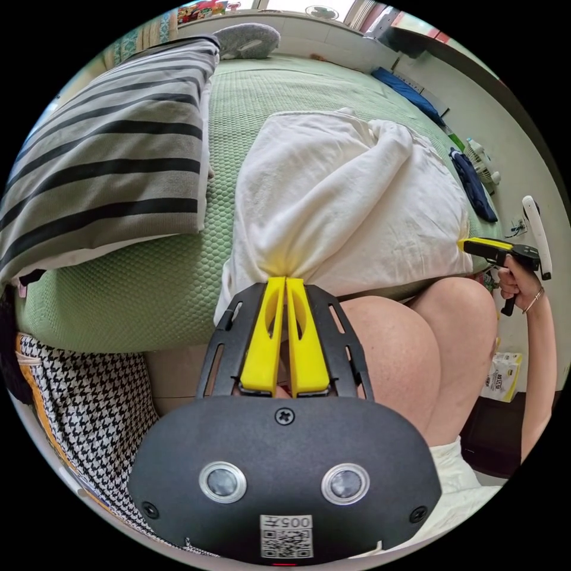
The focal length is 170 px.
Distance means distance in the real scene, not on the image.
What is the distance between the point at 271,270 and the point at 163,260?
103mm

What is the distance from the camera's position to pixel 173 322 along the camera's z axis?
140 mm

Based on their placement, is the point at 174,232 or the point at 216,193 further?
the point at 216,193

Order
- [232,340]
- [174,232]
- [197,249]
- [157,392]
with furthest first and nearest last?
[157,392] → [197,249] → [174,232] → [232,340]

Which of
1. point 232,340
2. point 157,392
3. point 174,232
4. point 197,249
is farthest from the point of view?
point 157,392

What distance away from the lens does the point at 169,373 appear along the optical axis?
1.442ft

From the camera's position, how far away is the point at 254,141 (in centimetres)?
14.5

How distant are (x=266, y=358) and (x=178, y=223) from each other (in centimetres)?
11.0

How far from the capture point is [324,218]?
137 millimetres

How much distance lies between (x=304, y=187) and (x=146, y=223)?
0.137 metres

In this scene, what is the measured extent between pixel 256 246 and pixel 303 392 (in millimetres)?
108

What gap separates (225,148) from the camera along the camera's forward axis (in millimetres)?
145

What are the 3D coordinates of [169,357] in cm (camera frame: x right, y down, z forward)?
(-39.3, 22.3, 44.8)

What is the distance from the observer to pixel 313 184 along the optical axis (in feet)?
0.465

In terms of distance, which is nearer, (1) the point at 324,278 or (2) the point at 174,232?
(2) the point at 174,232

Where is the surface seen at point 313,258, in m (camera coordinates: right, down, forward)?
(0.022, -0.027, 0.139)

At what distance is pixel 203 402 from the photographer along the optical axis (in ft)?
0.158

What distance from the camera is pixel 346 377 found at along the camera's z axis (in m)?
0.064

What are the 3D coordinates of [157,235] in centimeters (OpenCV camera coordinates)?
(-9.6, -4.1, 9.8)

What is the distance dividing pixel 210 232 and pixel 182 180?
55 millimetres

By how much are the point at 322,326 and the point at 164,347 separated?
178mm

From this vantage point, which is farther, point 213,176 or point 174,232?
point 213,176

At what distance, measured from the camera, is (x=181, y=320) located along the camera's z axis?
5.56 inches
